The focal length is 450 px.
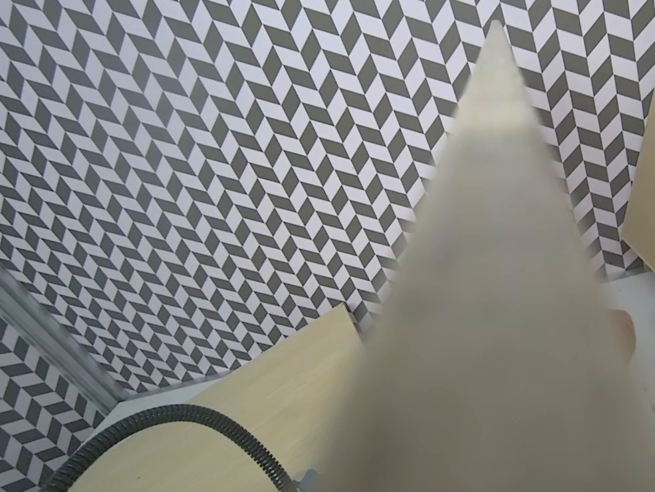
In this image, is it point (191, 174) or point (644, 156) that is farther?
point (191, 174)

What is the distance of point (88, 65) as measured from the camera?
60.2cm

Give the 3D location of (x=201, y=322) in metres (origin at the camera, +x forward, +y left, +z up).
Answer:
(0.792, 0.184, -0.114)

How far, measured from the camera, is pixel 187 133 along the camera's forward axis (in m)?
0.615

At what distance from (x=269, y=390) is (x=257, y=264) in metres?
0.216

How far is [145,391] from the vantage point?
890 mm

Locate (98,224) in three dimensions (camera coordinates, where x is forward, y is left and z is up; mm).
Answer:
(734, 299, 27)

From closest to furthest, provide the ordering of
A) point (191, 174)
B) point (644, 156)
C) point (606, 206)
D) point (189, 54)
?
point (644, 156) → point (606, 206) → point (189, 54) → point (191, 174)

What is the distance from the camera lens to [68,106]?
64.1 centimetres

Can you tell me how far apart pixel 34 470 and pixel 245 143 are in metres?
0.591

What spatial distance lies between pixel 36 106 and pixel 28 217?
0.168m

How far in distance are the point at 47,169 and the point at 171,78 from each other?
23.3 centimetres

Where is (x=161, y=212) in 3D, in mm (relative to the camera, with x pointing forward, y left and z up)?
(695, 210, 42)

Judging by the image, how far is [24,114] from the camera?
66.6 centimetres

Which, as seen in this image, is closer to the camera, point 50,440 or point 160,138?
point 160,138

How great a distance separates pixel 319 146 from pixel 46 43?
30.6cm

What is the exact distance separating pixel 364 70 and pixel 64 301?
0.592 metres

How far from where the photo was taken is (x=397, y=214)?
0.592m

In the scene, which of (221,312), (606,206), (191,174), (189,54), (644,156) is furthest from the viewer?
(221,312)

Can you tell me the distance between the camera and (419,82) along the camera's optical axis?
0.493m

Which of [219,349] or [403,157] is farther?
[219,349]

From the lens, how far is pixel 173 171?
653 millimetres

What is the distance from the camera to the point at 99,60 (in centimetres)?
59.4
